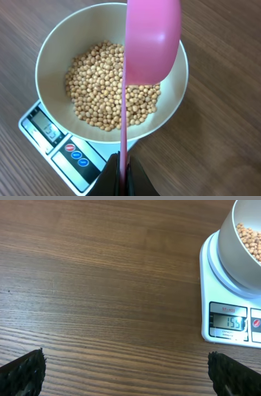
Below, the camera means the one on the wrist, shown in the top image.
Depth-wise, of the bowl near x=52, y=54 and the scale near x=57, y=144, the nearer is the bowl.
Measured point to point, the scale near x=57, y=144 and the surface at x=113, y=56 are 15.0 centimetres apart.
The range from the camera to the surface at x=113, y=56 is 25.0 centimetres.
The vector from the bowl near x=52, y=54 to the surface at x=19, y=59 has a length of 14.3 centimetres.
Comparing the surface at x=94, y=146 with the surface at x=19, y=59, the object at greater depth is the surface at x=19, y=59.
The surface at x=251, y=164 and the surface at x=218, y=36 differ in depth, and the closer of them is the surface at x=251, y=164.
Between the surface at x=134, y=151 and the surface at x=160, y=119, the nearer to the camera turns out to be the surface at x=160, y=119.
